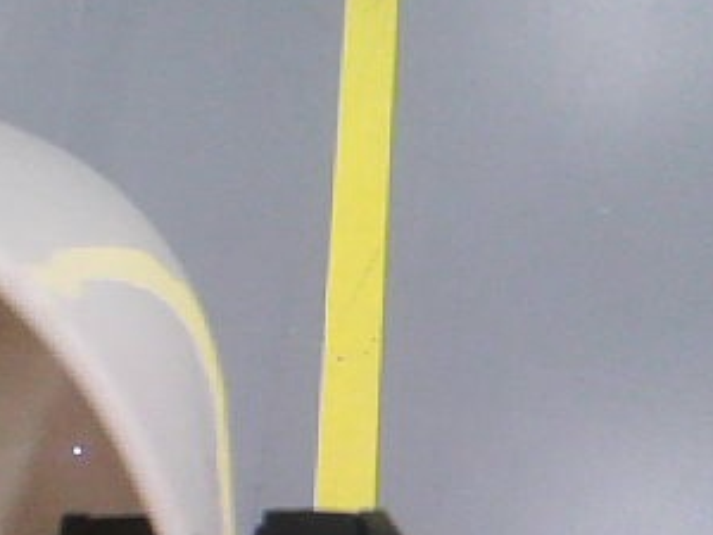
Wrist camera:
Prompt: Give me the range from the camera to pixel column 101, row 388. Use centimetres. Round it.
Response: 9 cm.

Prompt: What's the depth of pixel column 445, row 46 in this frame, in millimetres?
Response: 1333 mm.

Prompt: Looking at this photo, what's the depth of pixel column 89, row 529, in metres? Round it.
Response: 0.10 m.

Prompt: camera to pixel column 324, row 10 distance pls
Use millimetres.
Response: 1356 mm.

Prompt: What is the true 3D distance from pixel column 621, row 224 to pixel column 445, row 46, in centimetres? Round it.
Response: 28 cm.

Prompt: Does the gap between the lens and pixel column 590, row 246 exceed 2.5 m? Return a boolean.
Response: False

